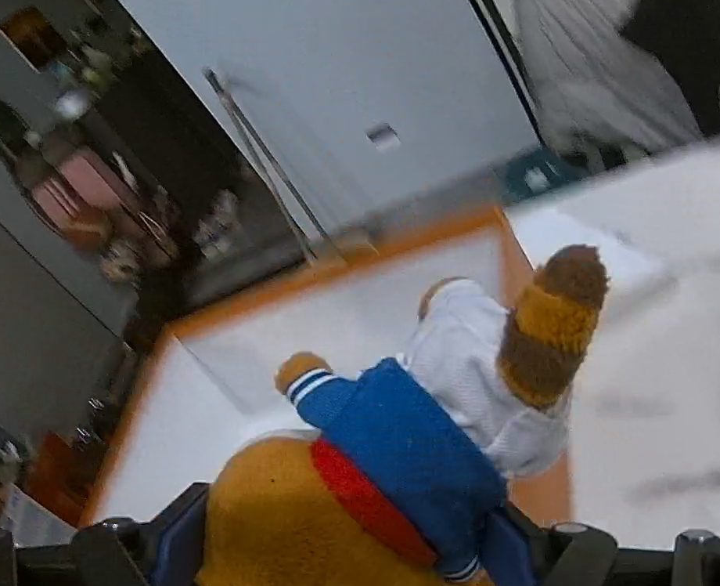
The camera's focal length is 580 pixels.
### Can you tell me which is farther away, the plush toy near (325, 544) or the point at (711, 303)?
I'd go with the point at (711, 303).

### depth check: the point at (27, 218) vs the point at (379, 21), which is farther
I'd go with the point at (27, 218).

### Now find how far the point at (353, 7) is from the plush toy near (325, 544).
It's about 1.79 m.

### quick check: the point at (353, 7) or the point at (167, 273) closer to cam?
It looks like the point at (353, 7) is nearer.

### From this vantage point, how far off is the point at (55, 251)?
I'd say 2.53 m.

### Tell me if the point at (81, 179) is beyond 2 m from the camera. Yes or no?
Yes.

